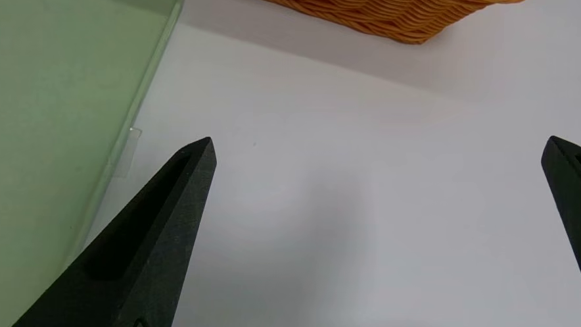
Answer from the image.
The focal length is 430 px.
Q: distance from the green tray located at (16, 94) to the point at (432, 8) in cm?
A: 25 centimeters.
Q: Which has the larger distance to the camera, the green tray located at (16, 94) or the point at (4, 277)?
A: The green tray located at (16, 94).
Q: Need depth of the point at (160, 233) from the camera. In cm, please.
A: 9 centimeters.
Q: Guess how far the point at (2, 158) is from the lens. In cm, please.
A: 23 centimeters.
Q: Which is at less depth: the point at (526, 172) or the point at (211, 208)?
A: The point at (211, 208).
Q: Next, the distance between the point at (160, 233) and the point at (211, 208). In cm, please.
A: 15 centimeters.
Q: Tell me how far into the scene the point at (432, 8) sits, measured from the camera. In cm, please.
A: 27 centimeters.
